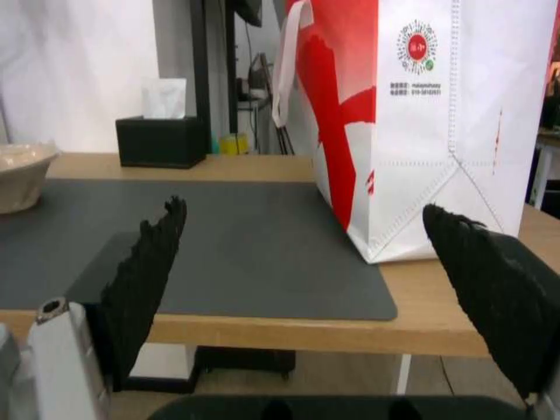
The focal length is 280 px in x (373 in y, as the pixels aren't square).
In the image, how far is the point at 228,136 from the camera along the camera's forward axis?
3.718 ft

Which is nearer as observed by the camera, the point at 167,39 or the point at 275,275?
the point at 275,275

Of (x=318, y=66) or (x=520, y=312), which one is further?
(x=318, y=66)

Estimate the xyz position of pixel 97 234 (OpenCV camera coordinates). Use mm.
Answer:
(-275, 24, 424)

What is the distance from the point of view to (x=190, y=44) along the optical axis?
104.9cm

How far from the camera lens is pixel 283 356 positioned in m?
1.252

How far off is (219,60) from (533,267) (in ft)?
4.364

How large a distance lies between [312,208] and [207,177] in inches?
11.34

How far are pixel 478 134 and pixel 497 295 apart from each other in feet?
0.987

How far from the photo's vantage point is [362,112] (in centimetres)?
32.8

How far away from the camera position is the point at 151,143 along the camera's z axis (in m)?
0.732

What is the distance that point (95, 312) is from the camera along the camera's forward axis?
69 millimetres

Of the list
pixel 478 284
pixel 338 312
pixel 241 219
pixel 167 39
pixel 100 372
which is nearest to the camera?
pixel 100 372

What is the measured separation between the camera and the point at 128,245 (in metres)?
0.087

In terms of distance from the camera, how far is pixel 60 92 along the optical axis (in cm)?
88.3

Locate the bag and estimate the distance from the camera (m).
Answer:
(420, 128), 0.321 m

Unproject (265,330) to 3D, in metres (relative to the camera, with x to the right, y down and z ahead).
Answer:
(-0.015, 0.086, 0.277)

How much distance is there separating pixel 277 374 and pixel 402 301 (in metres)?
1.064
